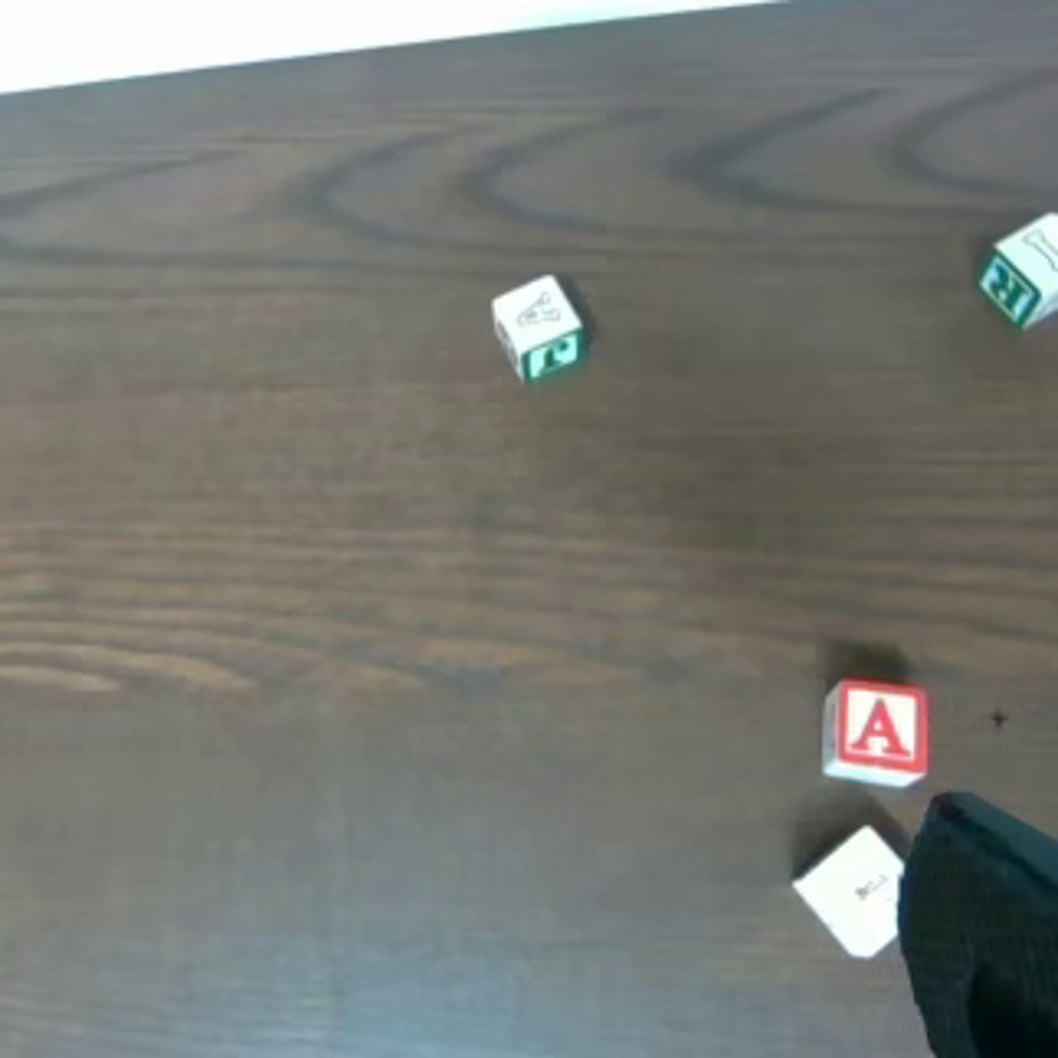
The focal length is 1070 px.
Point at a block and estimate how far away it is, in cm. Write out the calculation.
Position in the image: (872, 725)
Endpoints: (823, 733), (928, 733)
Size in pixels = 928 - 823 = 105 px
True size ≈ 3.5 cm
Depth = focal length · true size / size in pixels = 1070 · 3.5 / 105 = 35.7 cm
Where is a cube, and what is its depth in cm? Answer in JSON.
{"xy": [1046, 260], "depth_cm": 43.1}
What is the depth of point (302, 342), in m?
0.514
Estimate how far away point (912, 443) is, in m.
0.441
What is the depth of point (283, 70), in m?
0.589
